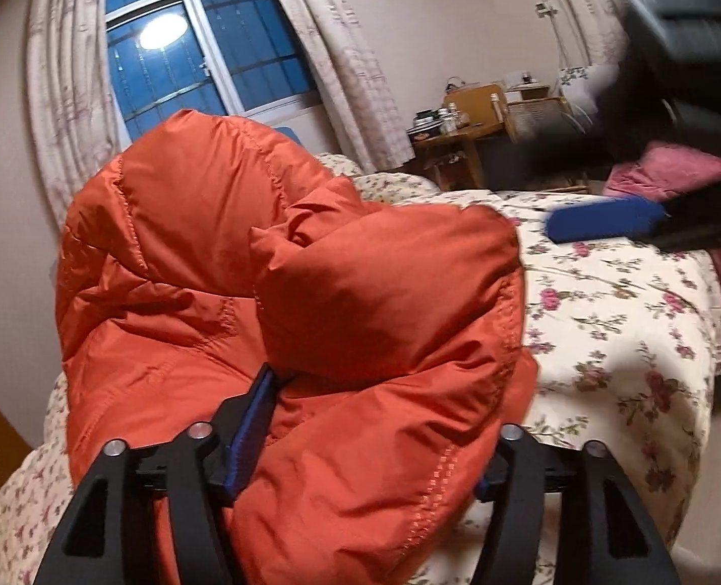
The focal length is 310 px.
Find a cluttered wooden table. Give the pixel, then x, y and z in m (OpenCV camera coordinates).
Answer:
(464, 134), at (0.524, -0.801, 1.368)

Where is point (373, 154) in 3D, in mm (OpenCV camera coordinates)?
(65, -690, 1455)

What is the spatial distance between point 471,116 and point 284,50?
1274 millimetres

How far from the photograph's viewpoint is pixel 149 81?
3.527ft

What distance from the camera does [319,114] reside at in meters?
1.447

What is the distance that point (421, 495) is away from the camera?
2.39 inches

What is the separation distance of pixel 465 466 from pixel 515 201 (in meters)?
0.464

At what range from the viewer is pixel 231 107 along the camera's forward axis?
125.2 cm

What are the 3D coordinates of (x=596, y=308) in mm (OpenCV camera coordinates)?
(189, 12, 197)

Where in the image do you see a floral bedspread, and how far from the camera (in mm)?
(605, 310), 191 mm

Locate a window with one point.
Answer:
(196, 59)

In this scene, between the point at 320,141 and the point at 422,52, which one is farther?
the point at 422,52

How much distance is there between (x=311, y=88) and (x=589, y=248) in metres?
1.812

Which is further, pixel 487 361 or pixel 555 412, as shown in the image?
pixel 555 412

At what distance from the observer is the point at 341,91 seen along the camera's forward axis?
127.8 centimetres

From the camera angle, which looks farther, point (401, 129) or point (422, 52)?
point (422, 52)

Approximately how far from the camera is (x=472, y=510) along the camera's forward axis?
0.383 feet

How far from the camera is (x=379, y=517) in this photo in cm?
5.7

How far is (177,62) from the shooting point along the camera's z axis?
111.5 centimetres

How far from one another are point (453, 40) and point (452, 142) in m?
1.299
